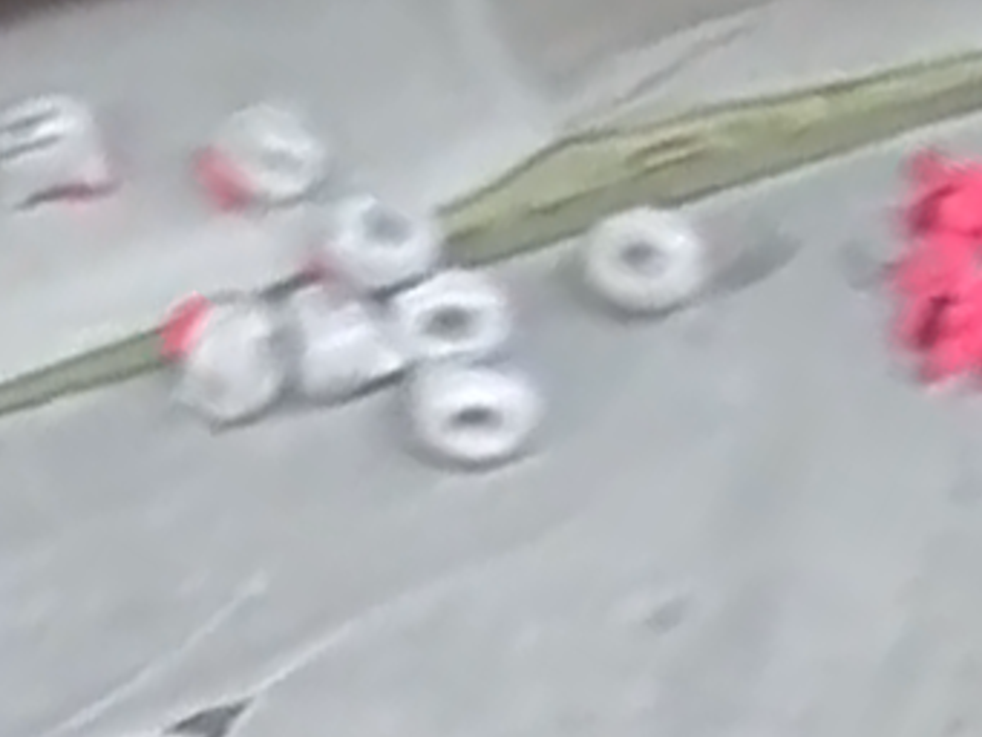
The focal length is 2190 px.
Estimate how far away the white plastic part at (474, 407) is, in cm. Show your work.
Edges: (406, 407), (543, 407)
Actual size ≈ 2.8 cm
Size in the image = 543 − 406 = 137 px
Depth = focal length × actual size ÷ size in the image = 2190 × 2.8 ÷ 137 = 44.8 cm
